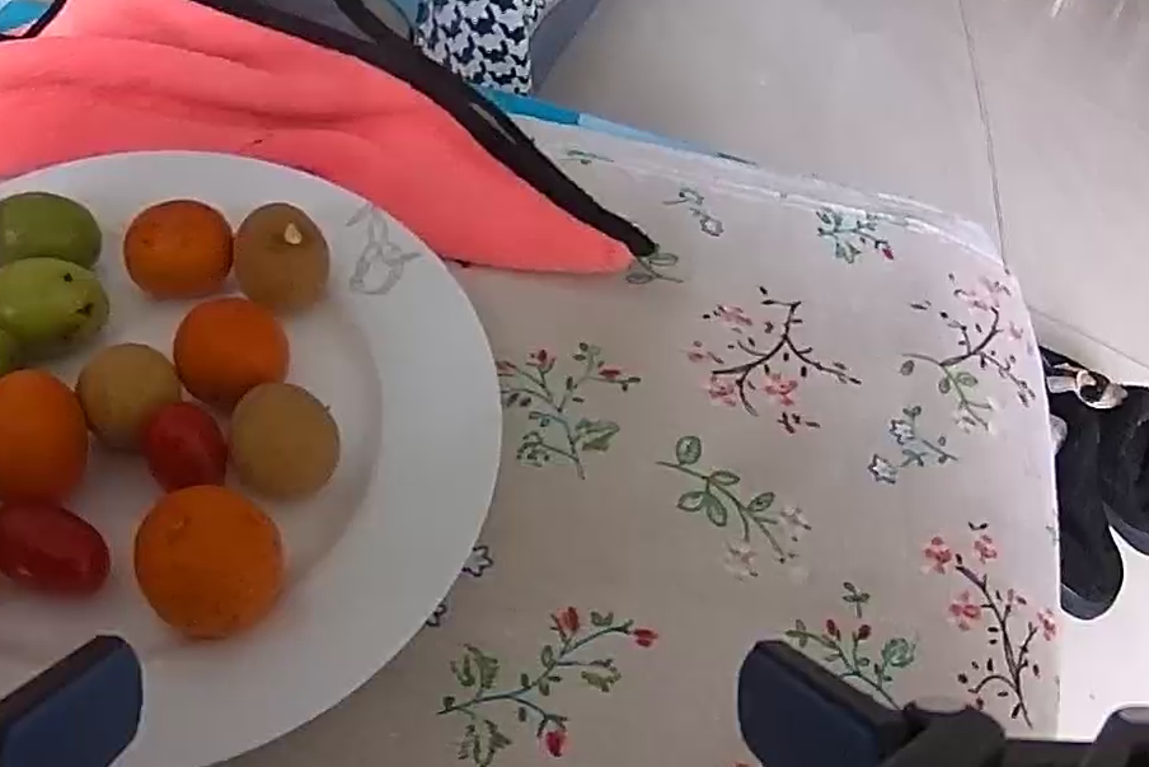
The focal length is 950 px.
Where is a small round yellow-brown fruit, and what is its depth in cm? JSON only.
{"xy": [122, 382], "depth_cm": 22.1}
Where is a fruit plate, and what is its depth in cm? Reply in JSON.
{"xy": [390, 347], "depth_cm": 25.8}
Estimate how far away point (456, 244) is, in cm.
29.2
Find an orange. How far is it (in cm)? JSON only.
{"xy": [207, 548], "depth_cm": 19.3}
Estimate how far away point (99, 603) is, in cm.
20.9
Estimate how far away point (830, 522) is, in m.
0.250
